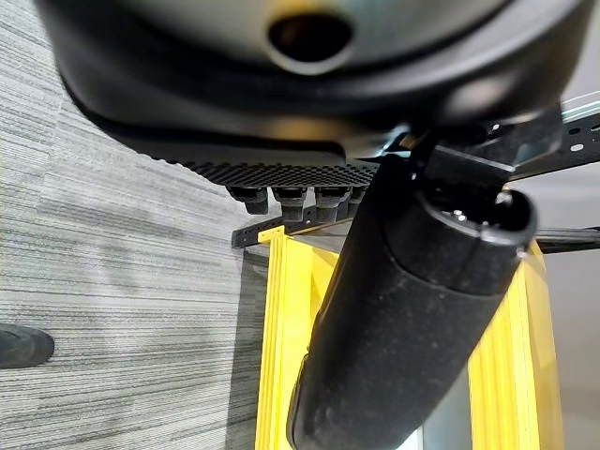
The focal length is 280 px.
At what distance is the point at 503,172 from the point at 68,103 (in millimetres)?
699

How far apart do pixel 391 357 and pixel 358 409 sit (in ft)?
0.070

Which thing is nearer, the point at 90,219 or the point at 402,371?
the point at 402,371

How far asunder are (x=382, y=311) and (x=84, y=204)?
2.053 feet

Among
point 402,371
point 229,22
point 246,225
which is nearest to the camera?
point 229,22

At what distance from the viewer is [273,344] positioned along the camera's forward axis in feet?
1.866

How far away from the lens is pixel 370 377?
0.074 meters

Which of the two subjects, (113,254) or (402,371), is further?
(113,254)

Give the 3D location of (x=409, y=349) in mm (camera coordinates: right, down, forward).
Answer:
(23, 27, 68)

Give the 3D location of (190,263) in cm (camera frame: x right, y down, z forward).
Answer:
(-27.4, 6.3, 64.1)

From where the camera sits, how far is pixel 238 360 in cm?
70.6

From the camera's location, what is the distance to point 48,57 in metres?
0.499

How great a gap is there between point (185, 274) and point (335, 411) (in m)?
0.621

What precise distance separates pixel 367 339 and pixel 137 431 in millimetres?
694

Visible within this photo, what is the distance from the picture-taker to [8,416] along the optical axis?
0.429 metres

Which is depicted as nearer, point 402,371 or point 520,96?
point 520,96

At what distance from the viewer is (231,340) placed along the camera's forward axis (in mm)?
697

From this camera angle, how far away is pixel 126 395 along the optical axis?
21.35 inches

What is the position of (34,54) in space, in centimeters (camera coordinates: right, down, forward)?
(-48.5, -31.5, 48.7)

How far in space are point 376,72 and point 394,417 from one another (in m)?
0.083

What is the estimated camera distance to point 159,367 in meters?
0.585

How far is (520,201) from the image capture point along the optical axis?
62 millimetres

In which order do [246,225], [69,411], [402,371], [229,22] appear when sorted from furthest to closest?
[246,225] > [69,411] > [402,371] > [229,22]
